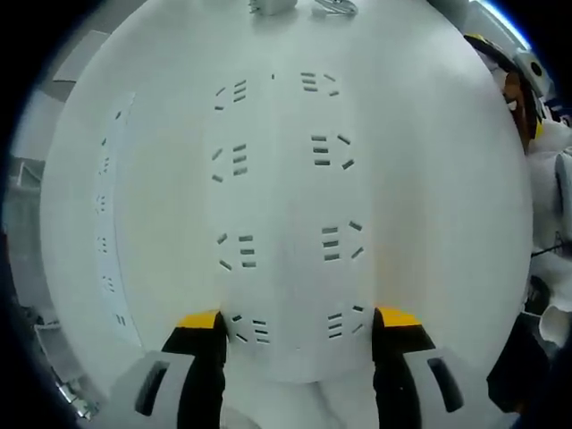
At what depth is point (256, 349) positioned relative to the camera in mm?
91

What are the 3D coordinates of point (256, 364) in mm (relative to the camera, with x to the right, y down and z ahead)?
(-23, 85, 92)

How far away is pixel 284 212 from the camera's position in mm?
85

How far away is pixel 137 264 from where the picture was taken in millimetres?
121

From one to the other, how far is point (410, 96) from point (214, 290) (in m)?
0.229

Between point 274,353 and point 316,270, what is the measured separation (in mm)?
55

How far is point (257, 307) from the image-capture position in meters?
0.089

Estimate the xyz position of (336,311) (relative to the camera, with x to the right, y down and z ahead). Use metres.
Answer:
(0.022, 0.044, 0.088)

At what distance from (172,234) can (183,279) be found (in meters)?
0.034

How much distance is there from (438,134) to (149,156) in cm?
25.0

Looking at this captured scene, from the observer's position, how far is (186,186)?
118mm

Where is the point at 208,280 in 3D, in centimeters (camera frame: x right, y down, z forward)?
(-6.0, 3.9, 12.0)

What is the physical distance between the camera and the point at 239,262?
0.091m

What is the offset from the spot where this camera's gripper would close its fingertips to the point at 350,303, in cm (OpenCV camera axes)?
(3.2, -1.0, -3.6)

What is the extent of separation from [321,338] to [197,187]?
122 mm

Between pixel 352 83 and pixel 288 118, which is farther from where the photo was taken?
pixel 352 83

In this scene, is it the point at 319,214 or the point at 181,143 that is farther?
the point at 181,143

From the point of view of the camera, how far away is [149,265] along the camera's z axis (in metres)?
0.121

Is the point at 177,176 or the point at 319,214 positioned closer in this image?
the point at 319,214

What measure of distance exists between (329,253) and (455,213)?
0.431ft

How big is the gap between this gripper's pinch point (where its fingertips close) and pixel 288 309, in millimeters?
39

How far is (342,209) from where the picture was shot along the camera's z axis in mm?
88

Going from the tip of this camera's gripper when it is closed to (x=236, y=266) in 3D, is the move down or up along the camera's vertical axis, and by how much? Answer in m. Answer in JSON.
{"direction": "up", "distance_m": 0.029}

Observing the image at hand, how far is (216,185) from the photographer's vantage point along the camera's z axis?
0.309 feet

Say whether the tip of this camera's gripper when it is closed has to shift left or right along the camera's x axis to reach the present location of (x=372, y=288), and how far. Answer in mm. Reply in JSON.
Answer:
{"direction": "right", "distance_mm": 45}
